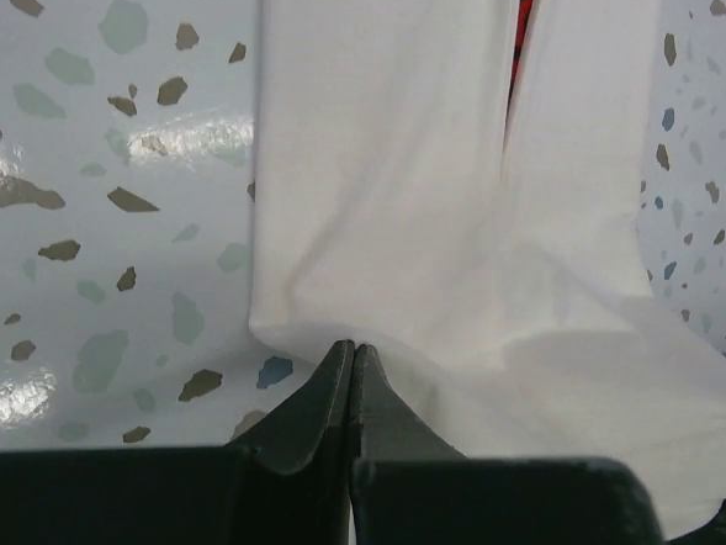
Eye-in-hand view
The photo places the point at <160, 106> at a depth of 19 cm.
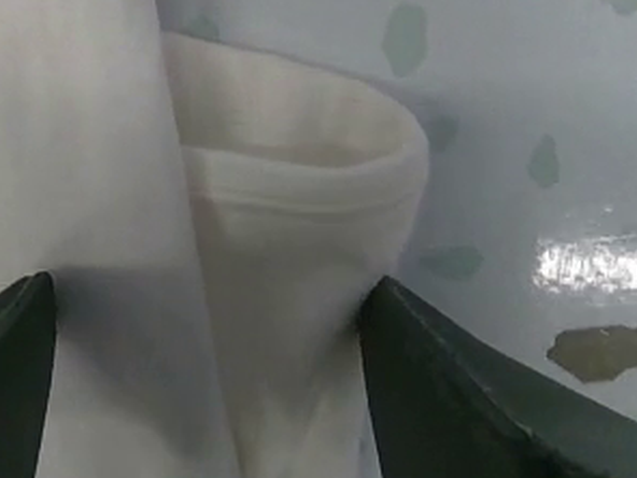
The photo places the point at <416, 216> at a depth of 15 cm.
